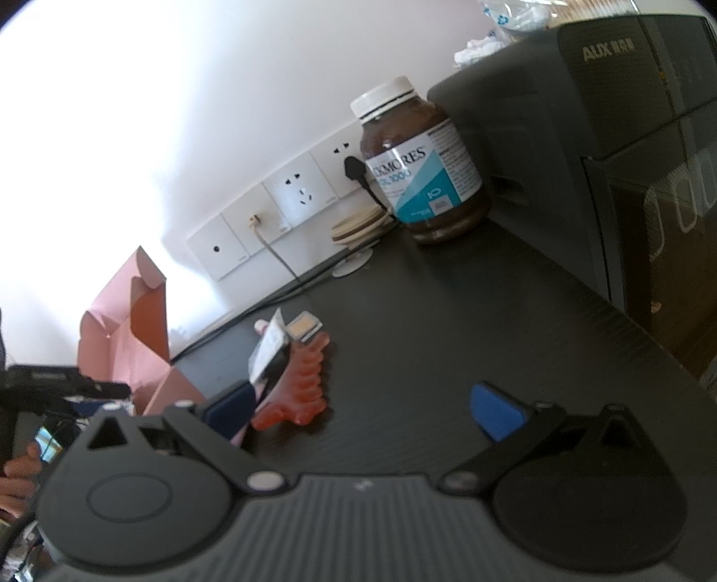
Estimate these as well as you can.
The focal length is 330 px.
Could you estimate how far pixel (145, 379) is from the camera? ~31.2 centimeters
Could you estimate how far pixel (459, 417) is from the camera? ~15.7 centimeters
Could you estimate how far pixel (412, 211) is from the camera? ~31.3 centimeters
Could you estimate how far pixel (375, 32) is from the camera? ~36.9 centimeters
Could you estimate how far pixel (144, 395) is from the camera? ~31.6 centimeters
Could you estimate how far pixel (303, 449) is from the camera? ~19.9 centimeters
